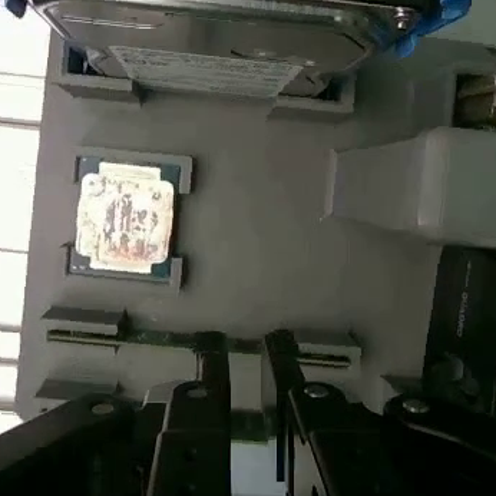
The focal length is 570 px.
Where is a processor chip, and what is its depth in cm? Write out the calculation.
Pixel: (125, 214)
Endpoints: (120, 269), (129, 165)
Span in pixels = √((129 - 120)² + (269 - 165)²) = 104 px
Real span ≈ 4.8 cm
Distance from the camera = focal length × real span / span in pixels = 570 × 4.8 / 104 = 26.3 cm
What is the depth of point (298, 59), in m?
0.17
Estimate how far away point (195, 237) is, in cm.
27.2
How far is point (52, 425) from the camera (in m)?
0.09
